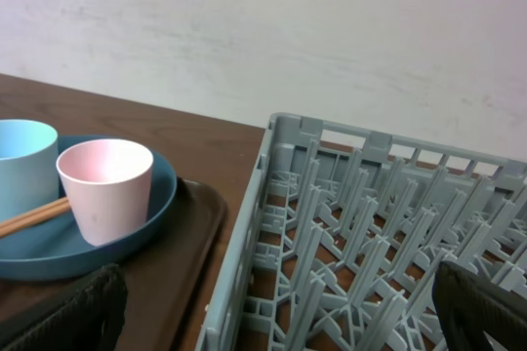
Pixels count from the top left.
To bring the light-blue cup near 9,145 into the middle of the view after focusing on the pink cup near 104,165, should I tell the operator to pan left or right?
left
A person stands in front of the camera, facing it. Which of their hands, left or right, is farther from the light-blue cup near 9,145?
left
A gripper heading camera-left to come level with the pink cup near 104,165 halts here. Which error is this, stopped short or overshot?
stopped short
